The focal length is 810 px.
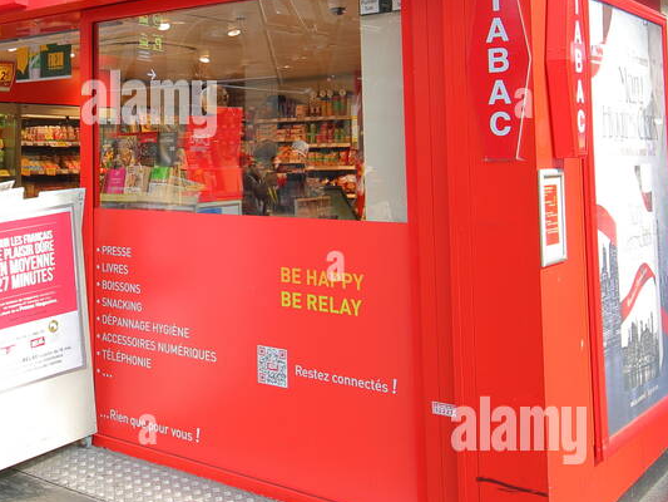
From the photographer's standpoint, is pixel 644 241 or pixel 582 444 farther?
pixel 644 241

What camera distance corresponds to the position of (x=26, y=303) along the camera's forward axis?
4.23 meters

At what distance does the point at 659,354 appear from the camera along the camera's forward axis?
4.74 m

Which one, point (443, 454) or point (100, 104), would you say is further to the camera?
point (100, 104)

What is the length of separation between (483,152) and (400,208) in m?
0.53

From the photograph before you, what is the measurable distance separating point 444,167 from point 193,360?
1741mm

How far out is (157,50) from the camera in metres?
4.52

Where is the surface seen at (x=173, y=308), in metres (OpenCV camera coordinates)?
(-0.90, 0.32, 4.45)

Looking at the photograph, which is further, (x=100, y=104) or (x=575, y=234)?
(x=100, y=104)

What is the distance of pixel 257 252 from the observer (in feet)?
13.6

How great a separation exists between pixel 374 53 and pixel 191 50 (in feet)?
3.77

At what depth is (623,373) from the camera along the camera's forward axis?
4.24 metres

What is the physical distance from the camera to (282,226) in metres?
4.06

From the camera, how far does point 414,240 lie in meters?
3.73

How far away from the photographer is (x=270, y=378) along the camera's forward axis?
13.7 ft

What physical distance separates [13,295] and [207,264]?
106 cm

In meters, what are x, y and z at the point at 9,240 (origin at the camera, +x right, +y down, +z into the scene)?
(-1.75, -0.05, 4.15)

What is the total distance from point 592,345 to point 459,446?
748mm

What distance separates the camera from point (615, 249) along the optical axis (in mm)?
4171

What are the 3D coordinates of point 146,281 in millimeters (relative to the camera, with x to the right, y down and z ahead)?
(-1079, 178, 4549)

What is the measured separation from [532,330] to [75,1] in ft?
9.86
